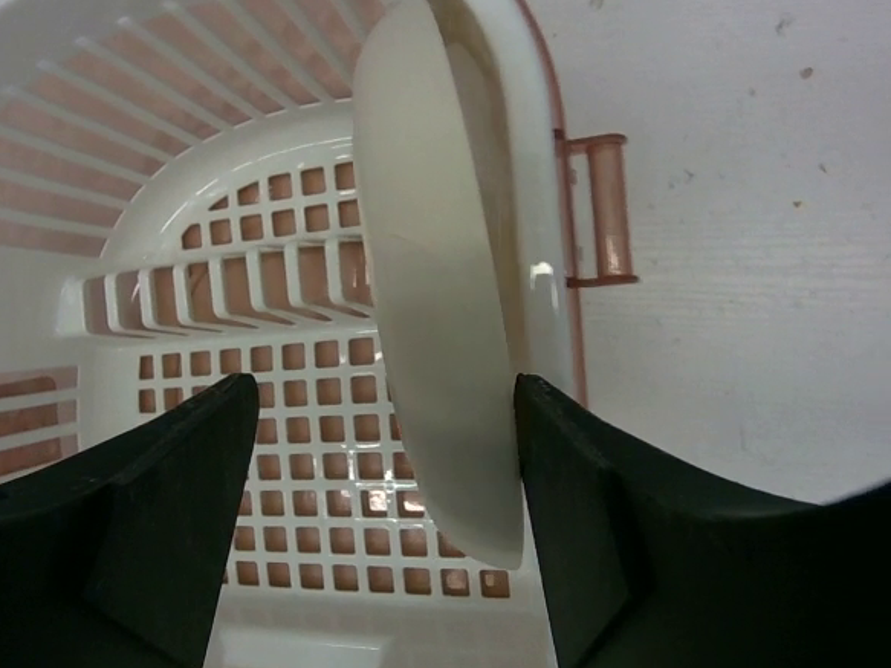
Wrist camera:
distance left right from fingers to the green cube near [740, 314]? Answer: Not in frame.
How far does the dish rack near [142, 112] sit to either side of the jaws? Answer: 12.4 centimeters left.
Would lining up on the cream plate near [442, 297] mean heading right? Answer: Yes.
